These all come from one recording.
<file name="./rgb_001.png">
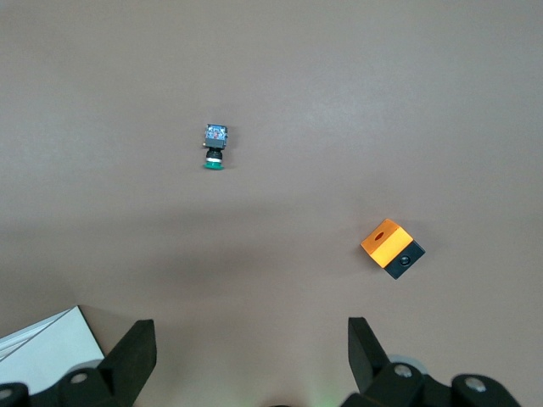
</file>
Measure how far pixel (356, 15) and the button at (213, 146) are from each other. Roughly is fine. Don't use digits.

Three hundred thirty-seven millimetres

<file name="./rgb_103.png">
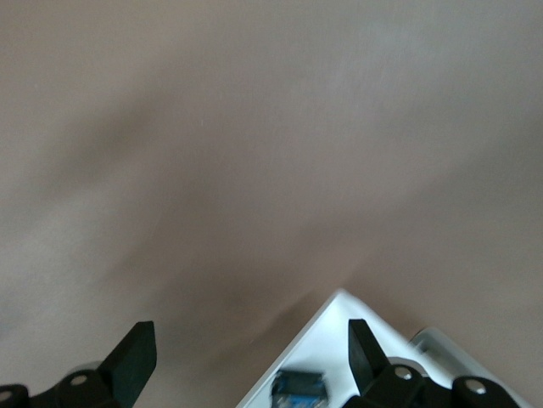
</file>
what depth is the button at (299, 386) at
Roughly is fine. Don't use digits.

Two hundred sixteen millimetres

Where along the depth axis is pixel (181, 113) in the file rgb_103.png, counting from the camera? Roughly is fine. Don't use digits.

Two hundred ninety-two millimetres

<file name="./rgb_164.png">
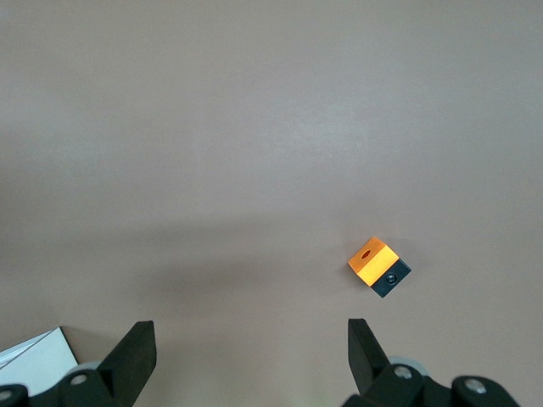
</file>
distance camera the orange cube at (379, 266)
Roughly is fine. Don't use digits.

Five hundred fifty-eight millimetres

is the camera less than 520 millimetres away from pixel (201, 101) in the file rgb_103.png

Yes

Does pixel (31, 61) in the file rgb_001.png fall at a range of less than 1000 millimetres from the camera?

Yes

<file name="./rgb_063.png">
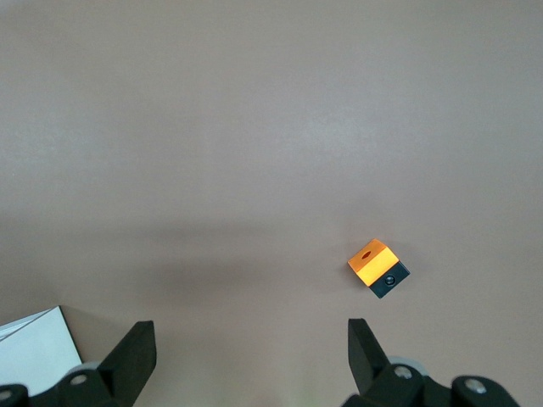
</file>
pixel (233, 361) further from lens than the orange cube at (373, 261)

Yes

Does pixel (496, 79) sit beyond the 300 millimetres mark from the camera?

Yes

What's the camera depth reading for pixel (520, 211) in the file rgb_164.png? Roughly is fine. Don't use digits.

Six hundred twenty-one millimetres

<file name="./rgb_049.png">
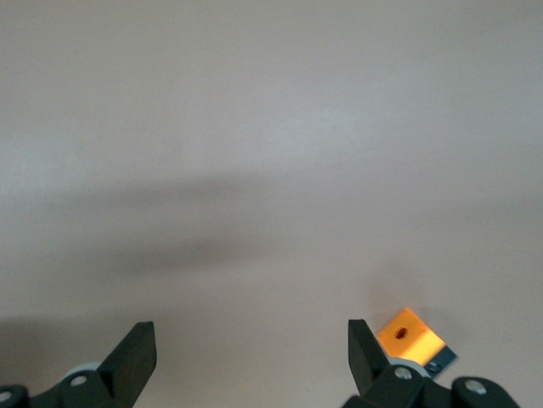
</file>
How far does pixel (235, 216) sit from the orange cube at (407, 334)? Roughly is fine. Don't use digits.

Three hundred twelve millimetres

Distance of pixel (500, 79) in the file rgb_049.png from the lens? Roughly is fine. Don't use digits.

Four hundred eighty-seven millimetres

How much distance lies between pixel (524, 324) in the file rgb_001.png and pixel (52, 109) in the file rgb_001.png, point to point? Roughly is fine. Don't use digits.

One thousand five millimetres

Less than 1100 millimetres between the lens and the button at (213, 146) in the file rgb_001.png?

Yes

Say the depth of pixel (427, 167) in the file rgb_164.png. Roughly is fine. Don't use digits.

Six hundred twelve millimetres

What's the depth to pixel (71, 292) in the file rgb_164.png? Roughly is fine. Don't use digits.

Six hundred forty-four millimetres

